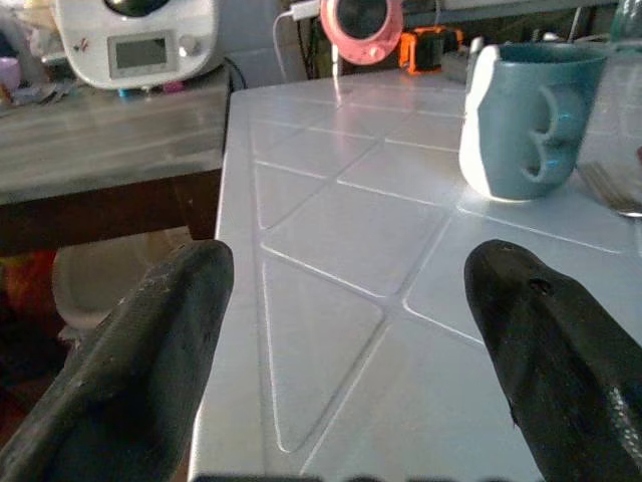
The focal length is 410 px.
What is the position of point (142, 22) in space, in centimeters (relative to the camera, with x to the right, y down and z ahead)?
(-32.6, -39.2, 73.7)

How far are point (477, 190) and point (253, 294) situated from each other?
17.1 cm

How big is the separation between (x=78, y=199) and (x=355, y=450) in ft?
1.36

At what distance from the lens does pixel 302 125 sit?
1.594 ft

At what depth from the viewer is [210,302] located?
0.285 ft

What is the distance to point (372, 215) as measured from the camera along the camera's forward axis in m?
0.28

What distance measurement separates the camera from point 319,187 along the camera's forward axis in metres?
0.33

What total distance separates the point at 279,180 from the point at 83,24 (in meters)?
0.65

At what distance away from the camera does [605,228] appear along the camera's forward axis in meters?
0.24

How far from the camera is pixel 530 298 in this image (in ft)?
0.24

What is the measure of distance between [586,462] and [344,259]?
0.599 ft

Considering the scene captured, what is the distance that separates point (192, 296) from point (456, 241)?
201 millimetres

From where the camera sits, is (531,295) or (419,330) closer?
(531,295)

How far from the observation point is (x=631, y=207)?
256 millimetres

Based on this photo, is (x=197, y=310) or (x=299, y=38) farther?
(x=299, y=38)

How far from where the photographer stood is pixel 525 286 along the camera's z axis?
0.08 m

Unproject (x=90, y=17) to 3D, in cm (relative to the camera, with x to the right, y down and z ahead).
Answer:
(-42.2, -40.2, 73.8)

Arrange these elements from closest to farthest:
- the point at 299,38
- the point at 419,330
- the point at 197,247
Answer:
1. the point at 197,247
2. the point at 419,330
3. the point at 299,38

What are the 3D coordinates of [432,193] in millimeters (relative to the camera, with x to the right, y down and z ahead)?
(83, -33, 302)

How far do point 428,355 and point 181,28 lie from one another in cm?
76.8

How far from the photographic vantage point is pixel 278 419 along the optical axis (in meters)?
0.16

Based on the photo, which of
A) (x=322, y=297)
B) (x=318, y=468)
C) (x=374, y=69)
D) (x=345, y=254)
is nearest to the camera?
(x=318, y=468)
